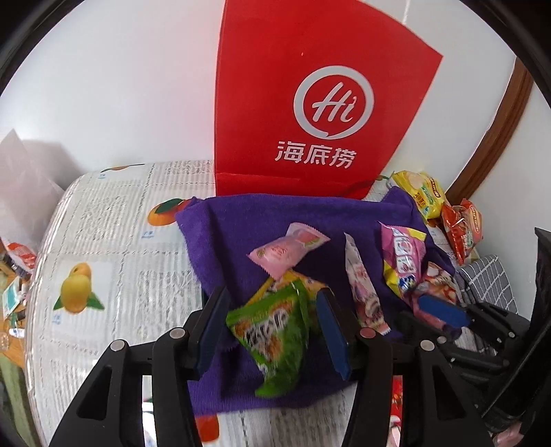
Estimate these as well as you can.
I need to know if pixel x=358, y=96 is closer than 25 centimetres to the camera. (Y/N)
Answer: Y.
